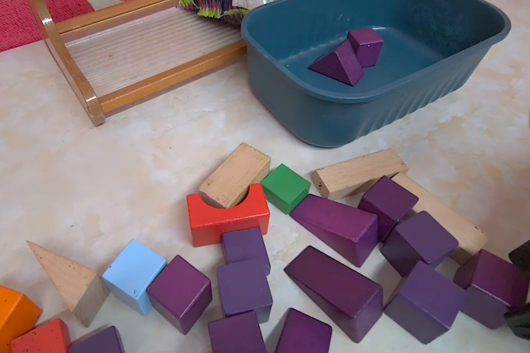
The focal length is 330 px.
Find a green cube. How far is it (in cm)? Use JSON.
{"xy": [286, 187], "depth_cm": 26.3}
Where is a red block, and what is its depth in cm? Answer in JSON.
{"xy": [39, 348], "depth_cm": 19.4}
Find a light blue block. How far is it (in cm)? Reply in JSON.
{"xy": [137, 264], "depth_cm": 21.0}
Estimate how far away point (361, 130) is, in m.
0.290
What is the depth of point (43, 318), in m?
0.222
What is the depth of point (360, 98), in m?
0.249
